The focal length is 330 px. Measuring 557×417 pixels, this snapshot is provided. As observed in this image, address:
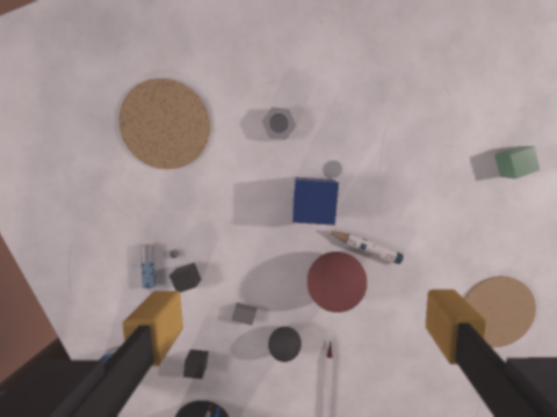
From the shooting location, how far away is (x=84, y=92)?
372mm

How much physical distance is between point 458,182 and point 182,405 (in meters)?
0.44

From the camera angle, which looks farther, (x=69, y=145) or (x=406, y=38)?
(x=69, y=145)

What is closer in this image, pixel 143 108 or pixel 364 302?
pixel 143 108

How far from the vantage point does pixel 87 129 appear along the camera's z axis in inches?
14.91

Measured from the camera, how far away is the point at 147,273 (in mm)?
389

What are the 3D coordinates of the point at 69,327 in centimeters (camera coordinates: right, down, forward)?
(-25.0, 14.3, 41.9)

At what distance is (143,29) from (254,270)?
0.29m

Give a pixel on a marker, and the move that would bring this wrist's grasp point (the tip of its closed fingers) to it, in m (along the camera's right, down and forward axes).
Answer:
(368,247), offset (0.095, 0.007, 0.252)

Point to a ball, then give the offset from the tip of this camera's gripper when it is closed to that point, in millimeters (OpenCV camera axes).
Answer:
(337, 282), offset (50, 36, 208)

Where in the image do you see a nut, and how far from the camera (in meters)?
(272, 116), 0.353 meters

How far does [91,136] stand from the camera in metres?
0.38

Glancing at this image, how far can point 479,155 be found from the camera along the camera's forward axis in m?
0.37

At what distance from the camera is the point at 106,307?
0.41 metres

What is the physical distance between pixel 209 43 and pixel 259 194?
169mm

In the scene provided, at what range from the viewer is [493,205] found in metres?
0.38

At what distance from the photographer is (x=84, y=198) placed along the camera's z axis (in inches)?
15.42

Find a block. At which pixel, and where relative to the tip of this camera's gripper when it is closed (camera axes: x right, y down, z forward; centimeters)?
[315,200], offset (2.9, -4.6, 21.4)

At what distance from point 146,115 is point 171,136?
0.108 feet

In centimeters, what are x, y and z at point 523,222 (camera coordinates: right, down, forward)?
(29.6, 1.7, 37.7)

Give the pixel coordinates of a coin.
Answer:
(333,168)

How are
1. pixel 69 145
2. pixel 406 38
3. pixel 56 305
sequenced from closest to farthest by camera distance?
pixel 406 38 → pixel 69 145 → pixel 56 305
